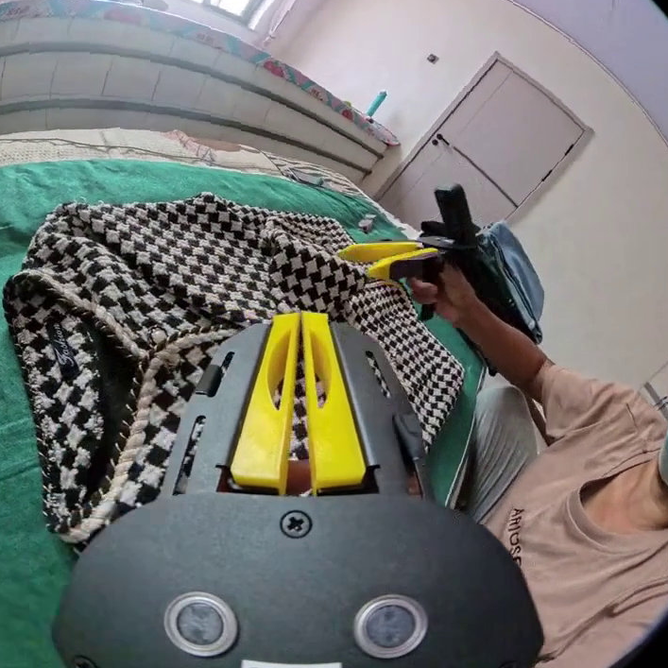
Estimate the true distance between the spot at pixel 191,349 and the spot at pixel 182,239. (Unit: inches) around 6 in
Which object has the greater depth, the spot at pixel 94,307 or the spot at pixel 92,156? the spot at pixel 92,156
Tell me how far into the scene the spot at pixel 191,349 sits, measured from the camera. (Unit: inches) around 8 in
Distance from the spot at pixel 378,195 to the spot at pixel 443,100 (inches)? around 46 in
